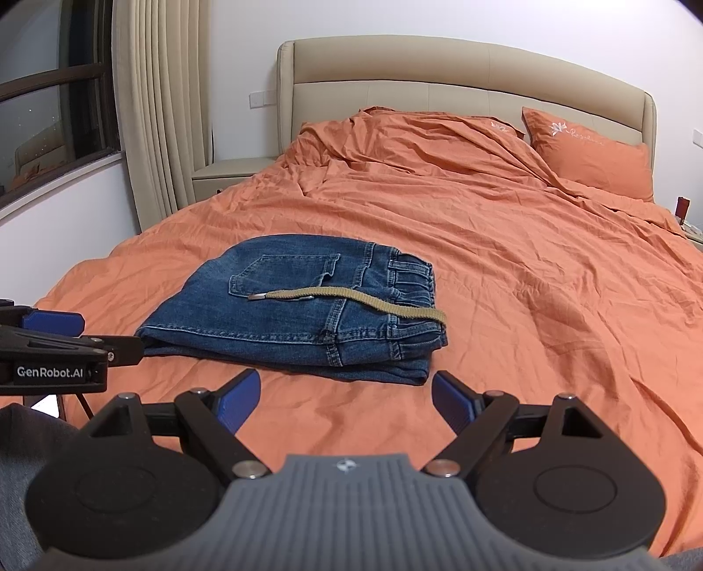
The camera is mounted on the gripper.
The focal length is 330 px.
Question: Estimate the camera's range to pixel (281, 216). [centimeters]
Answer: Roughly 65.6 centimeters.

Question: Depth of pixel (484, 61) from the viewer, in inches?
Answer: Close to 42.8 inches.

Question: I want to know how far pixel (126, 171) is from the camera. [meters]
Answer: I'd estimate 1.179 meters.

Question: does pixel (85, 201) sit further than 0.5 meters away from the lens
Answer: Yes.

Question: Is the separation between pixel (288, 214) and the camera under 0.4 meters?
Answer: No.

